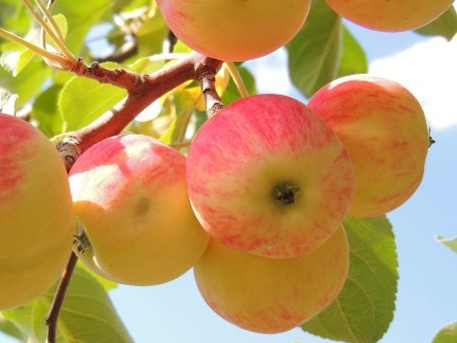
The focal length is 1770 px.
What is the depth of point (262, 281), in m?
0.605
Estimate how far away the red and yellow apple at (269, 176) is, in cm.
57.8
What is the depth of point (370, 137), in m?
0.609
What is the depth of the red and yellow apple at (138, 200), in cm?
59.6
